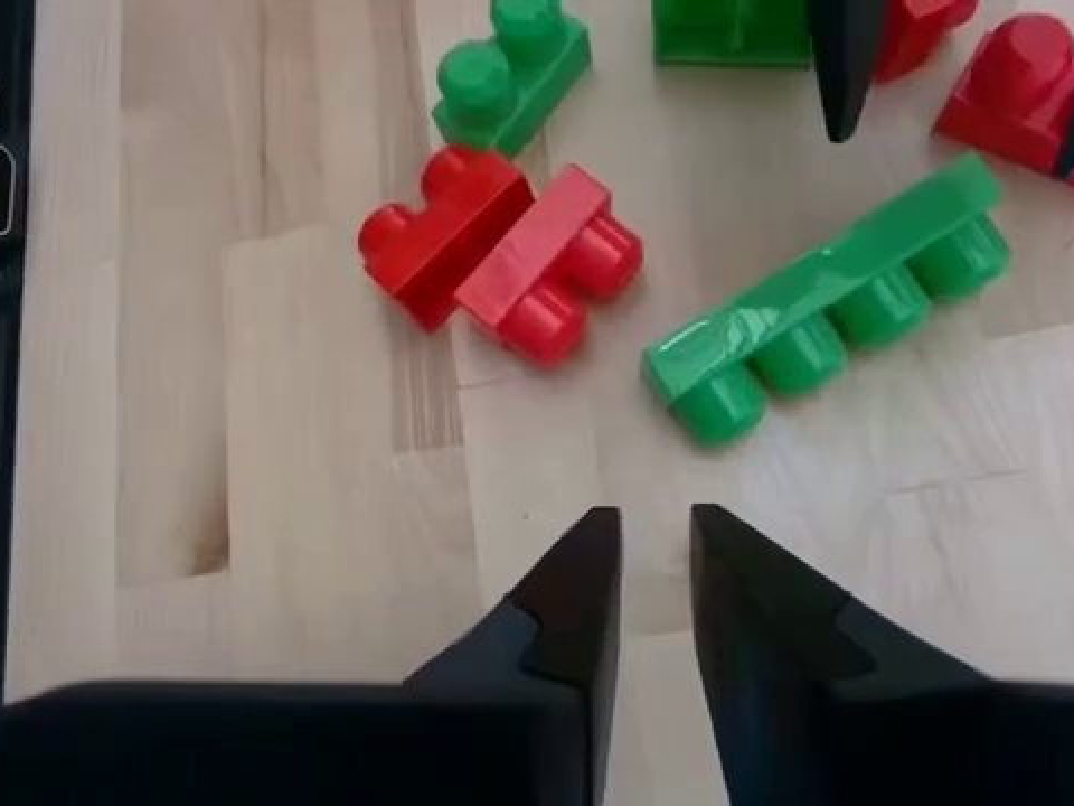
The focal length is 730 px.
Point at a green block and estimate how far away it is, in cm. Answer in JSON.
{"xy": [920, 254], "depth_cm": 23.7}
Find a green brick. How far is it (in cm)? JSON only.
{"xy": [737, 41], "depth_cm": 27.6}
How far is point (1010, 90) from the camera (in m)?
0.244
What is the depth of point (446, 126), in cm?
27.5
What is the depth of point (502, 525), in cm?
25.8
